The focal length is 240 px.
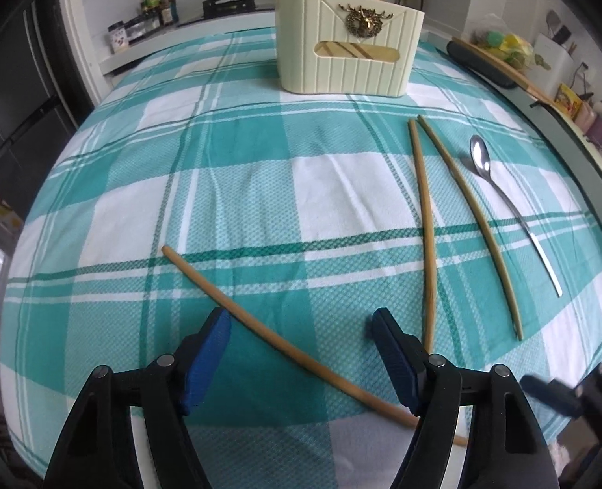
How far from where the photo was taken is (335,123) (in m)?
0.204

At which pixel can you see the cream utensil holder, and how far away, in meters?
(349,47), 0.188 meters

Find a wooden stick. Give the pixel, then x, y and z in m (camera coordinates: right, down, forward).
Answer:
(473, 203), at (0.137, -0.033, 0.157)

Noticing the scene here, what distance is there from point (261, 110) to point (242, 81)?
0.095m

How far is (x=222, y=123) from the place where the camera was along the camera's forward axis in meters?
0.206

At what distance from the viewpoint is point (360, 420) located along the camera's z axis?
92mm

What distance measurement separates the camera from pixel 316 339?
11.4 centimetres

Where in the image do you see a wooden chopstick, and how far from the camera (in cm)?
(302,354), 10.9 cm

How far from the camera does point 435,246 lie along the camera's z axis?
14.1cm

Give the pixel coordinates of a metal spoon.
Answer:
[511, 208]

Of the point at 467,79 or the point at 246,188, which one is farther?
the point at 467,79

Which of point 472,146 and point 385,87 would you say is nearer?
point 472,146

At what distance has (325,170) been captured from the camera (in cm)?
17.1

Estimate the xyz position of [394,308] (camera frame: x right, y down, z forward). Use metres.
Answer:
(0.050, 0.034, 0.122)

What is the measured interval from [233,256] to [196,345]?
0.206ft

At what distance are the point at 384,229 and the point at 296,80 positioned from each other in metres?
0.194

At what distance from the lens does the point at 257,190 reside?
0.525 ft

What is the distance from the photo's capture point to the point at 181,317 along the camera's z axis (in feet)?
0.384

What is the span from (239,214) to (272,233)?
0.027 m

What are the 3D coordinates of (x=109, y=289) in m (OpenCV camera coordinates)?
(-0.126, 0.029, 0.122)

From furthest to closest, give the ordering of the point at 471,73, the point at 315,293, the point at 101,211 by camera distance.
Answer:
the point at 471,73
the point at 101,211
the point at 315,293
